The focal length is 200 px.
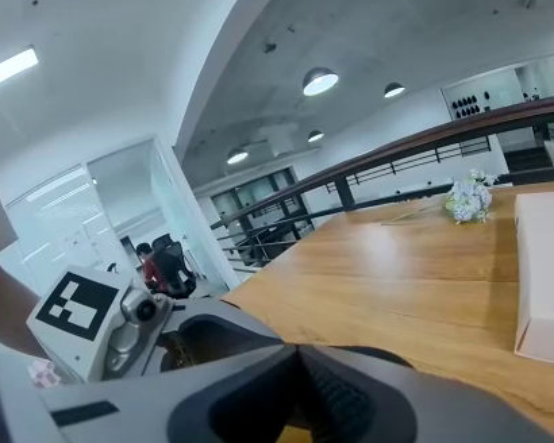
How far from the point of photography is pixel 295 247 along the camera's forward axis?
0.75 meters

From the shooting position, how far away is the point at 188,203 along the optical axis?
8.008ft

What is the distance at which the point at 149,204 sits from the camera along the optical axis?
3.56 m

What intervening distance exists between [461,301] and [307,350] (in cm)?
25.4

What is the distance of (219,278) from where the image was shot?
100.74 inches

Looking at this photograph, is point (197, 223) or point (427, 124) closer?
point (197, 223)

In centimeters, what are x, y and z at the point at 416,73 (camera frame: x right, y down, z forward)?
(301.1, -343.6, 350.1)

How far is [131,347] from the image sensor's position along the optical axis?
0.12 metres

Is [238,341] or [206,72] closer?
[238,341]

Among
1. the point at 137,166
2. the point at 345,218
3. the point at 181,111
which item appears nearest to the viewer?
the point at 345,218

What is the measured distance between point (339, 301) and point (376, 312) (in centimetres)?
7.9

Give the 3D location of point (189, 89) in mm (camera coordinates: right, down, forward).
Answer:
(-783, -1173, 1631)

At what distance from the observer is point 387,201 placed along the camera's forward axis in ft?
2.75

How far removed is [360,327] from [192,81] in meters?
2.06

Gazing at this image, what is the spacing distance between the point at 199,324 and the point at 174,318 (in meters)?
0.02

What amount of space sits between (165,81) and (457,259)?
111.59 inches

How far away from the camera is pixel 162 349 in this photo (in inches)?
5.29

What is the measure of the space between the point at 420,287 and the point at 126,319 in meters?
0.37

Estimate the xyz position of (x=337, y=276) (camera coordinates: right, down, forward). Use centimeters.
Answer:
(13.1, 12.0, 42.4)

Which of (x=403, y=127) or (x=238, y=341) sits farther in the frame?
(x=403, y=127)

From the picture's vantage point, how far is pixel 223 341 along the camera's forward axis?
0.550 feet

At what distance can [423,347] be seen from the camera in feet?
0.57

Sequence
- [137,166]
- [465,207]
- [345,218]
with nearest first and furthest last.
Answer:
[465,207]
[345,218]
[137,166]
